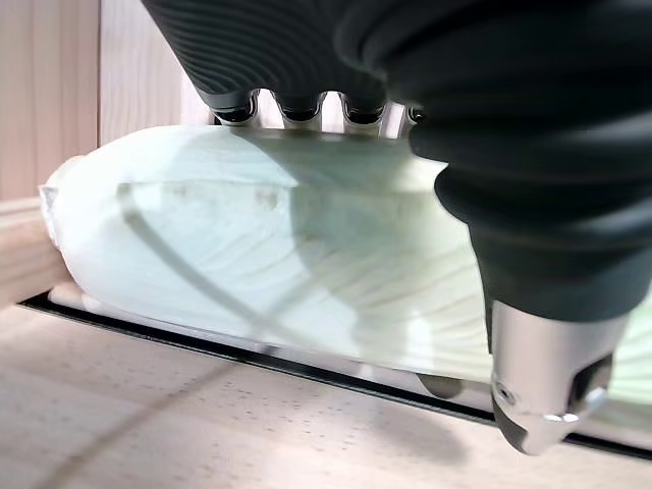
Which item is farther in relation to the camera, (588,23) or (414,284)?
(414,284)

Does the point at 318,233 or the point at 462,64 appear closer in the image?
the point at 462,64

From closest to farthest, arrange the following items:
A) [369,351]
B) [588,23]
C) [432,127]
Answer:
[588,23] < [432,127] < [369,351]

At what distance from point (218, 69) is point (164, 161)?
46 mm

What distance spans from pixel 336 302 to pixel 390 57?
0.250ft

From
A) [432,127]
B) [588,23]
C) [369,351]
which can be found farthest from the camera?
[369,351]

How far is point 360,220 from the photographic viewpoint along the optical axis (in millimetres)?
112

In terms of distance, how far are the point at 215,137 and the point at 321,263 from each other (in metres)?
0.06

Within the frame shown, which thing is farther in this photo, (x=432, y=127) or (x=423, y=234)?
(x=423, y=234)

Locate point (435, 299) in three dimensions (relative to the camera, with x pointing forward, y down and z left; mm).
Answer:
(104, 12, -33)

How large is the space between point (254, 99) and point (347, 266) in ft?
0.26

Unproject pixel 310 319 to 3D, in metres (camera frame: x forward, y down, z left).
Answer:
(0.108, 0.019, 0.008)

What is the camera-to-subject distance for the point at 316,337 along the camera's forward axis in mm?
103

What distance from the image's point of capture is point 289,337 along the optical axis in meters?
0.10

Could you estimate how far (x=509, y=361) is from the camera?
6.9 cm

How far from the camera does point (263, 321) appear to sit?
0.11m

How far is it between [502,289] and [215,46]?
0.08m

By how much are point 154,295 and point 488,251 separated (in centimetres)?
10.4

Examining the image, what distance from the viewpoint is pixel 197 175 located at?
107 millimetres

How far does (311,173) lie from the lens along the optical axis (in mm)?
108

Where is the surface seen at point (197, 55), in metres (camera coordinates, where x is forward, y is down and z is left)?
(0.069, -0.045, 0.030)

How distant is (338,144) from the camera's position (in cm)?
11.5

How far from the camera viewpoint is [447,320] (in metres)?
0.10
